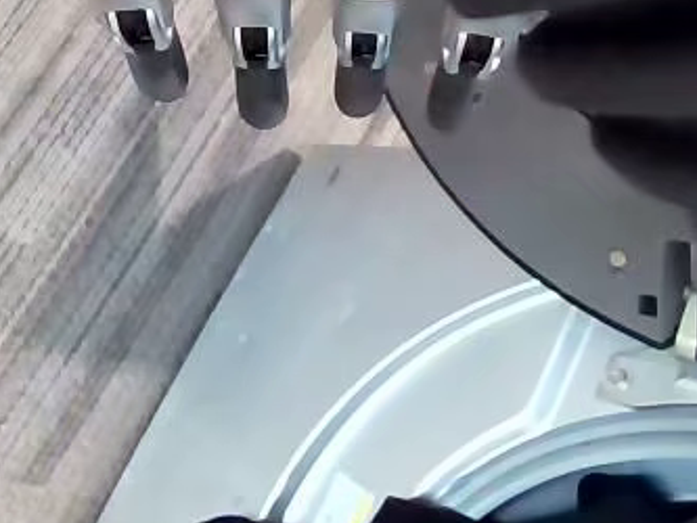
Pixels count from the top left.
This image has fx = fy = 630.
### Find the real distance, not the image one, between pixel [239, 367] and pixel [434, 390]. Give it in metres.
0.182

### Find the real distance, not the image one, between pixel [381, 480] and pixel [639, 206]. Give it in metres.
0.217

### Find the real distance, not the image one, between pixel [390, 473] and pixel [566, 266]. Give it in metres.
0.165

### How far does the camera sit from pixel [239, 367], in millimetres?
499

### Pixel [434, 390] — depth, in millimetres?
376

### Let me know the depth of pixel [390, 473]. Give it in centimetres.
37.5

